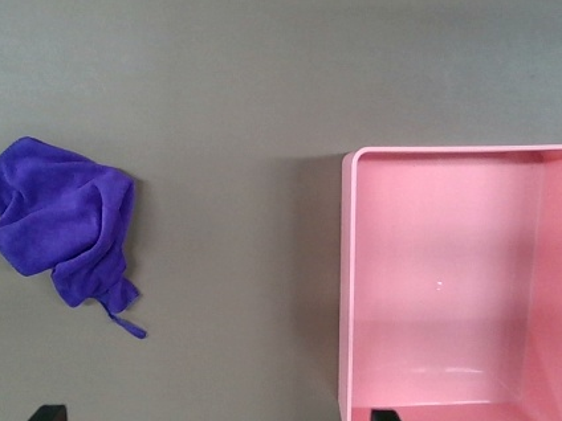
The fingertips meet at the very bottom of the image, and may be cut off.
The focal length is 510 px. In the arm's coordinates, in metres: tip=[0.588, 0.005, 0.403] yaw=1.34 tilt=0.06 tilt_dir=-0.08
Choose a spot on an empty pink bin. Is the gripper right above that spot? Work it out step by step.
Empty pink bin: at (345, 285)
Spot straight below the gripper: (241, 224)
Offset right in the image ≈ 0.106 m
Offset up in the image ≈ -0.057 m
Image right, in the arm's axes = (cos(yaw), sin(yaw)) = (cos(1.34), sin(1.34)) = (0.229, 0.973)
Image up, in the arm's axes = (-sin(yaw), cos(yaw)) = (-0.973, 0.229)
Move = offset right × image right + offset up × image up = 0.106 × (0.229, 0.973) + (-0.057) × (-0.973, 0.229) = (0.080, 0.090) m
New position = tip + move = (0.588, 0.005) + (0.080, 0.090) = (0.668, 0.095) m
Length of the move = √(0.080² + 0.090²) = 0.120 m
Lined up (within 0.02 m)? 0.120 ≥ 0.02, so no
